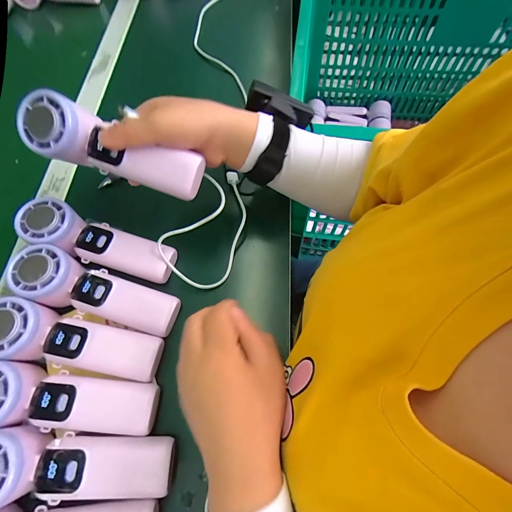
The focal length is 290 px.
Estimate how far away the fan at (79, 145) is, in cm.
26.7
